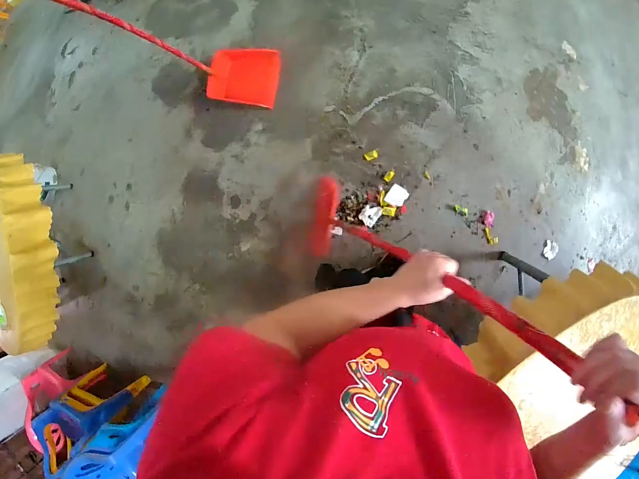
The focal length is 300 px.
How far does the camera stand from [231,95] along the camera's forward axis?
3.846 feet

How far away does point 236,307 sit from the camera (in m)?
1.364

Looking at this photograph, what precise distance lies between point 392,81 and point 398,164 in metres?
0.354

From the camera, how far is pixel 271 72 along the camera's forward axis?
1.140 meters

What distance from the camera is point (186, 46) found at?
3.917ft

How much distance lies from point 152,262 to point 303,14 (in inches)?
56.18

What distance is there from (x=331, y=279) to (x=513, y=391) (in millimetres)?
905

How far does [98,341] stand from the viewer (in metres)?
1.545

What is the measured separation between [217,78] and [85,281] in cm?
151.7

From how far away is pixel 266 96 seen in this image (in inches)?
47.03

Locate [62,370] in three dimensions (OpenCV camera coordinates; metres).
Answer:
(-1.805, 0.888, 1.397)

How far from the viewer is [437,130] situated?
1.104m

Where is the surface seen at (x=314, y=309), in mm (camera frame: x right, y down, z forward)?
(-7, 95, 402)

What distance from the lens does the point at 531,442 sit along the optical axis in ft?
1.643

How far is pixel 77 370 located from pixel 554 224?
2884 mm

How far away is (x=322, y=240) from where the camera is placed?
1261mm

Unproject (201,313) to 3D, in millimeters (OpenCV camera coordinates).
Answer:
(-590, 366, 1405)

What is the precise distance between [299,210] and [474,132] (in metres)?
0.820
